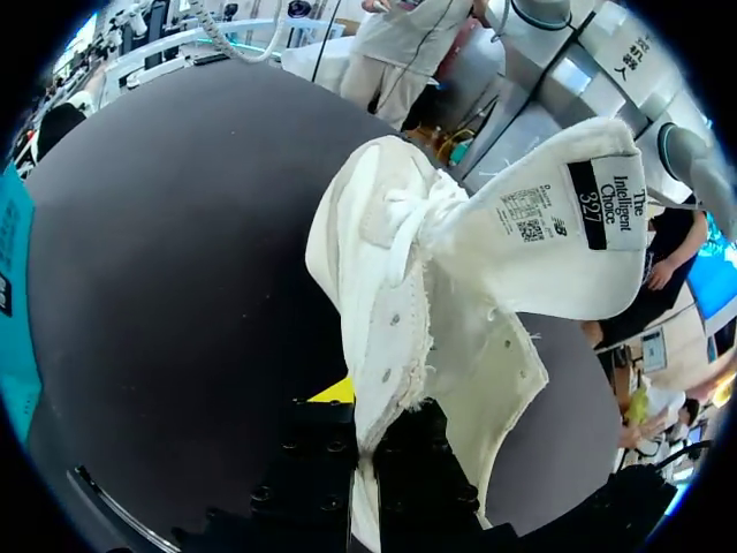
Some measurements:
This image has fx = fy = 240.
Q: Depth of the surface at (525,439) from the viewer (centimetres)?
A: 20.4 centimetres
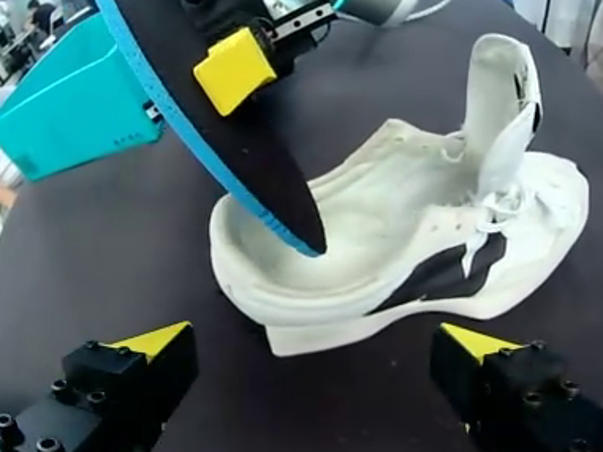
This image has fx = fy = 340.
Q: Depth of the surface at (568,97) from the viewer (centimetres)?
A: 31.6 centimetres
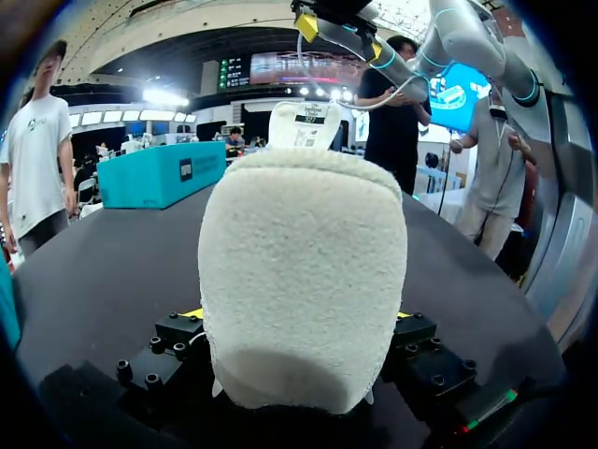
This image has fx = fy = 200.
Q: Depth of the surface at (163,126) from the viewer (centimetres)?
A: 453.7 centimetres
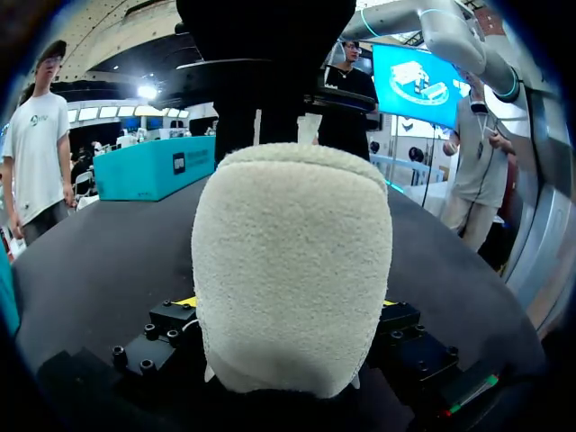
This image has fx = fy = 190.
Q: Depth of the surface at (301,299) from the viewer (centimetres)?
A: 4.3 centimetres
